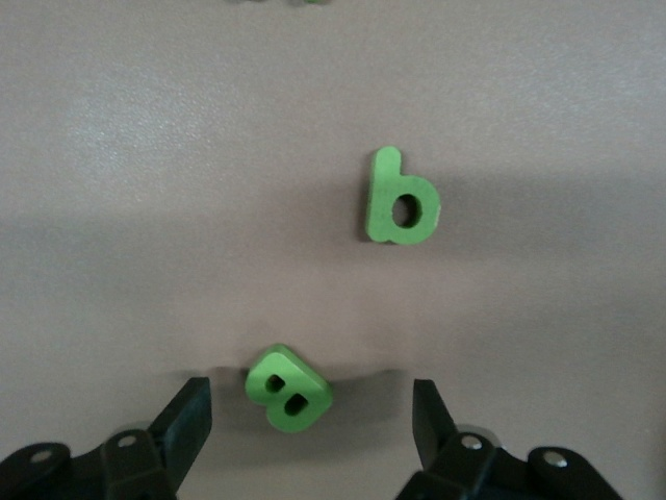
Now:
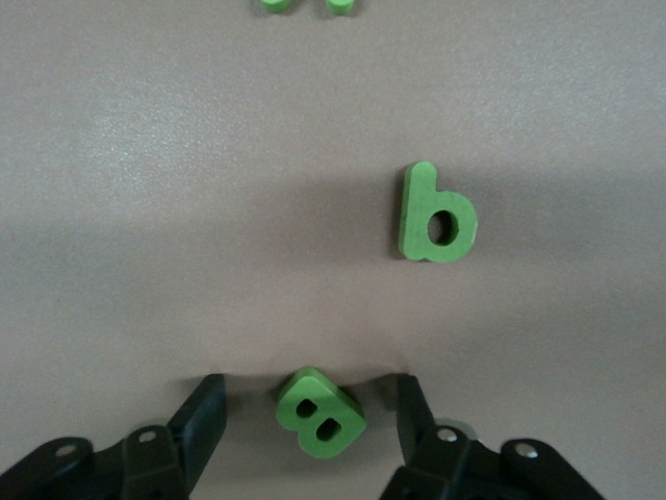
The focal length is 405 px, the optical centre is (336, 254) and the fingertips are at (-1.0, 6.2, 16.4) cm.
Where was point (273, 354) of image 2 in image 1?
[255, 344]
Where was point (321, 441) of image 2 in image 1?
[288, 415]
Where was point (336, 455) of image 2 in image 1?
[303, 429]
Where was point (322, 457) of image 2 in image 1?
[289, 431]
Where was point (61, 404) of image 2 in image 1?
[49, 393]
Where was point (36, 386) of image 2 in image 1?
[25, 376]
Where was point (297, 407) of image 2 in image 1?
[265, 382]
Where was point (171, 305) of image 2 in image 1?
[157, 299]
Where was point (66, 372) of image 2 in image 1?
[54, 364]
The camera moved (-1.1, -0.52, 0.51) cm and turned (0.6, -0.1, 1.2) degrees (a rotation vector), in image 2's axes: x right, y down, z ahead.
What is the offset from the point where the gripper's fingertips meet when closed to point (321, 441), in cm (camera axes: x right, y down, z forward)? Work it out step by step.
In image 1: (288, 415)
Lens distortion: small
With the camera's turn undone = (288, 415) rotated by (-0.6, 0.1, -1.2) degrees = (292, 421)
Disparity in x = 292 - 321 = -29 px
Pixels from centre = 292 - 336 = -44 px
Depth = (focal length * move right - pixels from centre * move ahead) / disparity = (405 * (-1.1) - (-44) * 0.51) / (-29) = (-445.5 - (-22.44)) / (-29) = -423.06 / (-29) = 14.6 cm
Right of the camera = (x - centre x) * depth / focal length = (321 - 336) * 14.6 / 405 = -0.5 cm
Down from the camera = (y - centre y) * depth / focal length = (441 - 254) * 14.6 / 405 = 6.7 cm
From the fingertips = (right, down, depth) - fingertips = (-0.5, 6.7, 14.6) - (-1.0, 6.2, 16.4) = (0.5, 0.5, -1.8) cm
Would closing now pinch that exact spot? yes
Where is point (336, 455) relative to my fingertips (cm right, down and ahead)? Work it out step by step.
In image 1: (303, 429)
Lens distortion: small
With the camera's turn undone = (303, 429) rotated by (-0.6, 0.1, -1.2) degrees = (307, 435)
Disparity in x = 307 - 336 = -29 px
Pixels from centre = 307 - 336 = -29 px
Depth = (focal length * move right - pixels from centre * move ahead) / disparity = (405 * (-1.1) - (-29) * 0.51) / (-29) = (-445.5 - (-14.79)) / (-29) = -430.71 / (-29) = 14.9 cm
Right of the camera = (x - centre x) * depth / focal length = (336 - 336) * 14.9 / 405 = 0.0 cm
Down from the camera = (y - centre y) * depth / focal length = (455 - 254) * 14.9 / 405 = 7.4 cm
From the fingertips = (right, down, depth) - fingertips = (0.0, 7.4, 14.9) - (-1.0, 6.2, 16.4) = (1.0, 1.2, -1.5) cm
Would closing now pinch that exact spot? maybe
